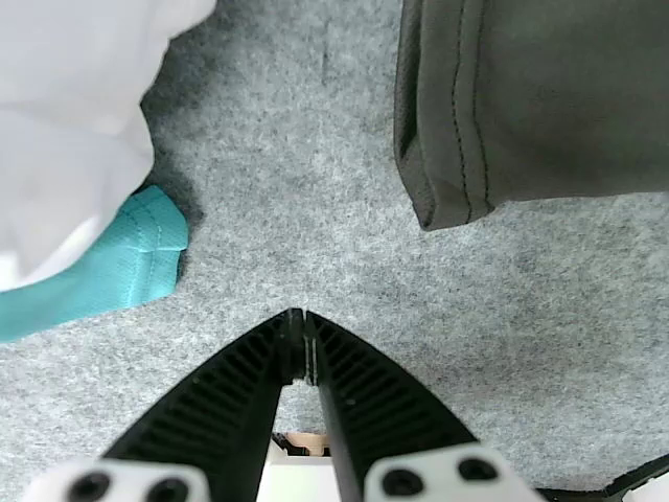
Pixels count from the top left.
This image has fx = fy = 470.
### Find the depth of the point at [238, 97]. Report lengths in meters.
0.140 m

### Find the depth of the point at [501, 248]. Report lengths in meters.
0.169 m

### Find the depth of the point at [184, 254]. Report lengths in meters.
0.171 m

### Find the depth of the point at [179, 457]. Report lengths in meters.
0.080 m

